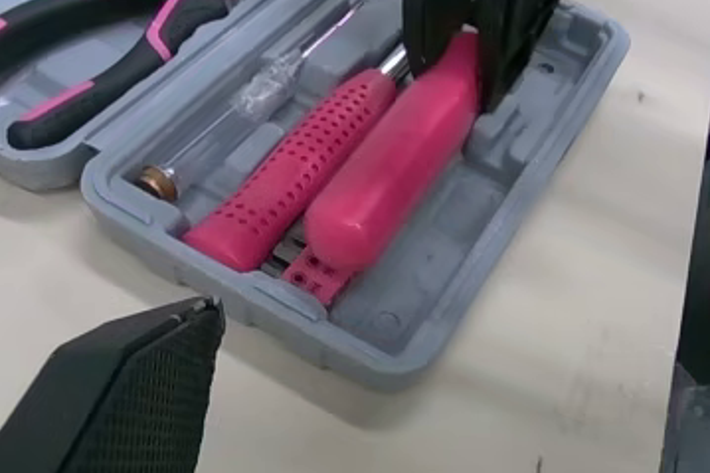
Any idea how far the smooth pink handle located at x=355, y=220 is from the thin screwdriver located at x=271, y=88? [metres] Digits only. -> 0.087
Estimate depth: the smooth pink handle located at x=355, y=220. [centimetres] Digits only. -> 20.8
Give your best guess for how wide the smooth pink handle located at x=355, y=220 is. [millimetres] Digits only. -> 23
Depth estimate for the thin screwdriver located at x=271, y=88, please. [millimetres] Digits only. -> 271
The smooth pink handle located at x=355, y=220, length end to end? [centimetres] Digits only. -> 7.7
